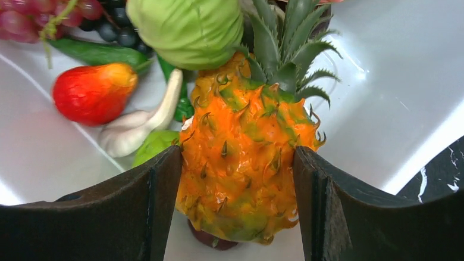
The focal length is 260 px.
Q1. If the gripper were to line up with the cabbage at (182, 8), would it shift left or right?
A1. Left

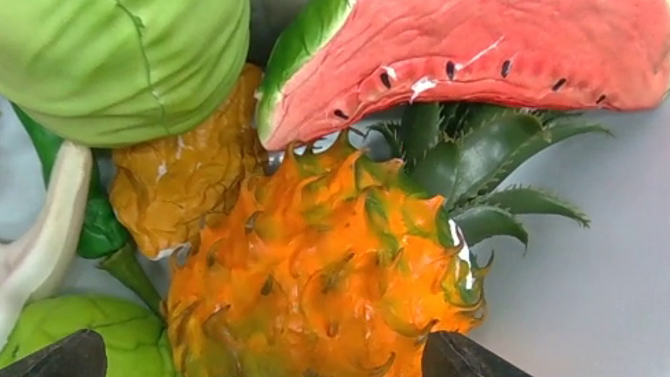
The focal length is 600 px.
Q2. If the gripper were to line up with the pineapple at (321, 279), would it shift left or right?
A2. Right

